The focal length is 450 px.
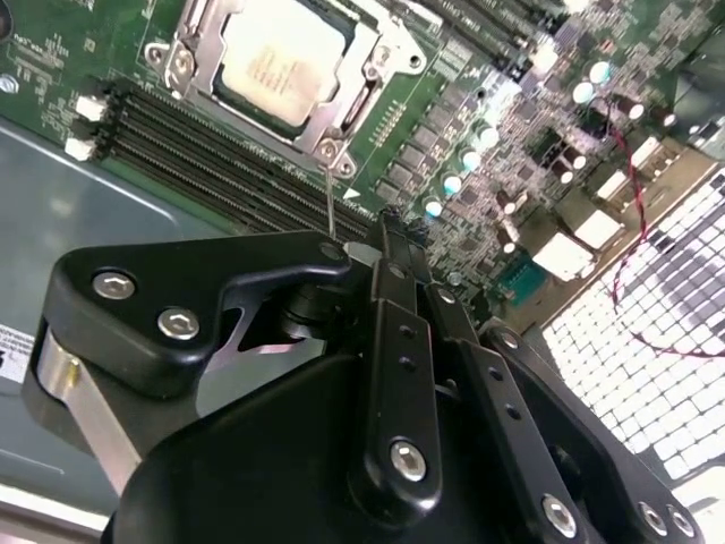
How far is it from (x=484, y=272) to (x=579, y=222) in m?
0.059

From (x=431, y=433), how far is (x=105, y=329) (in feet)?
0.167

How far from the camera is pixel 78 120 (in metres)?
0.187

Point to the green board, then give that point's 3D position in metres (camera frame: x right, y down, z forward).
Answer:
(475, 102), at (0.050, -0.073, 0.195)

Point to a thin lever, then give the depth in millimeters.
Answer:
[330,202], 220 millimeters

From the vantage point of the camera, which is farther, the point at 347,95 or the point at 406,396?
the point at 347,95

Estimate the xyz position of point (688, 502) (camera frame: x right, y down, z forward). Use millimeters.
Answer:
(92, 65, 125)

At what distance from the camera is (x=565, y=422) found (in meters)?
0.097

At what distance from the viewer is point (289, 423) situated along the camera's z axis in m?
0.068

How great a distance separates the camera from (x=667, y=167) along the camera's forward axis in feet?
0.630

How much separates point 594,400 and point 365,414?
14.0 centimetres

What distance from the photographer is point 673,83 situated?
0.189 m

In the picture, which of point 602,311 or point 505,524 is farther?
point 602,311

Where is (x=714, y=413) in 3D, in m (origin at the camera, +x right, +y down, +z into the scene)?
(0.106, 0.043, 0.133)

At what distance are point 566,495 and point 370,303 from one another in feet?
0.170

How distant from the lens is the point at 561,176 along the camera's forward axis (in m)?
0.201

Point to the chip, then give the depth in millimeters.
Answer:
(276, 62), 182 millimeters

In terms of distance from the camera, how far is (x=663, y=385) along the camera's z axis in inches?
5.94

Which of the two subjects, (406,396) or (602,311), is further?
(602,311)

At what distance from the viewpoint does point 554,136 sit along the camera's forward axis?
0.662 ft
